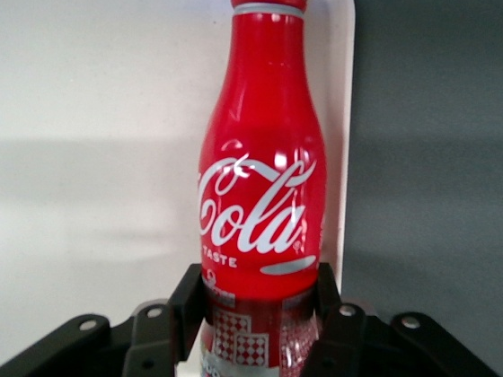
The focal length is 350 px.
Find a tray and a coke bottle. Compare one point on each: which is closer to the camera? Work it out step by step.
Tray: pixel (108, 36), depth ≈ 16.6 cm
Coke bottle: pixel (261, 162), depth ≈ 11.4 cm
Depths: 11.4 < 16.6
Closer: coke bottle
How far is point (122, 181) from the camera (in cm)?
17.5
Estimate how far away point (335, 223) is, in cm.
17.5
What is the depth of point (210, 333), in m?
0.13
